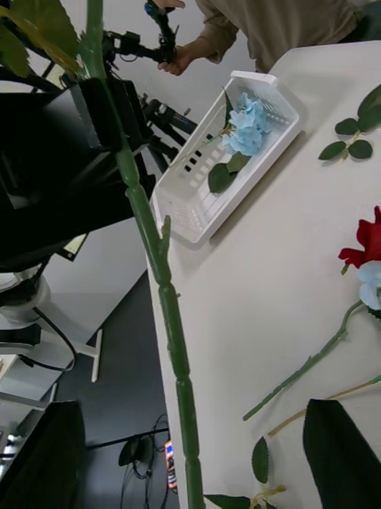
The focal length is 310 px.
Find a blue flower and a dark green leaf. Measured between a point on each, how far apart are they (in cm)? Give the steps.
Blue flower: pixel (368, 273), depth ≈ 30.9 cm
Dark green leaf: pixel (259, 460), depth ≈ 36.1 cm
Difference in the image plane ≈ 24.1 cm
Depth difference = 36.1 - 30.9 = 5.2 cm
Distance = √(difference in the image plane² + depth difference²) = √(24.1² + 5.2²) = 24.7 cm
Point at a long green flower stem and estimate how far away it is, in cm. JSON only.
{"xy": [341, 332], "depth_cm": 36.6}
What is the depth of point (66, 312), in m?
3.136
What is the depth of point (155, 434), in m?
1.768
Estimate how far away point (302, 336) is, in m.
0.410
